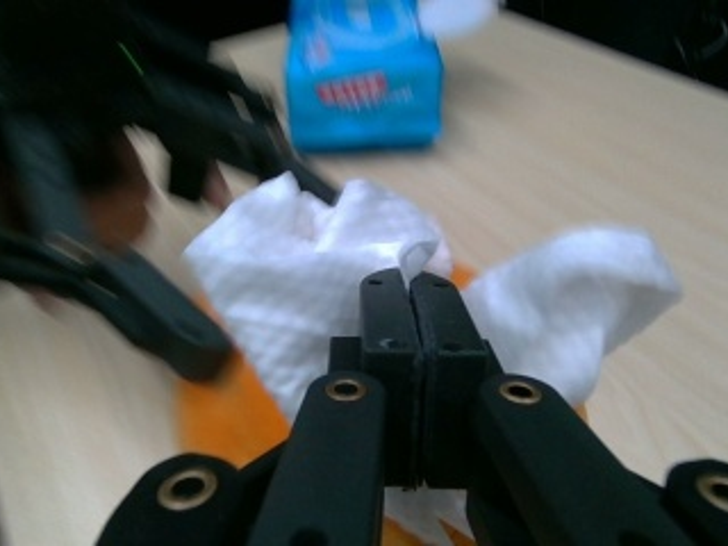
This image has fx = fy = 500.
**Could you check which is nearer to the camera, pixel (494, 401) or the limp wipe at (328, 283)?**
pixel (494, 401)

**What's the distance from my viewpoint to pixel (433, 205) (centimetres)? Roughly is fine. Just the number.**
34

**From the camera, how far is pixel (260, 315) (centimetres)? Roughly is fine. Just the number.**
10

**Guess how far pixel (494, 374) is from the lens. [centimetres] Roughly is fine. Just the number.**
8

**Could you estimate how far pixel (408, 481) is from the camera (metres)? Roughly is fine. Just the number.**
0.08

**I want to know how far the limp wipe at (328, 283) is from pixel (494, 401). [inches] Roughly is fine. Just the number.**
2

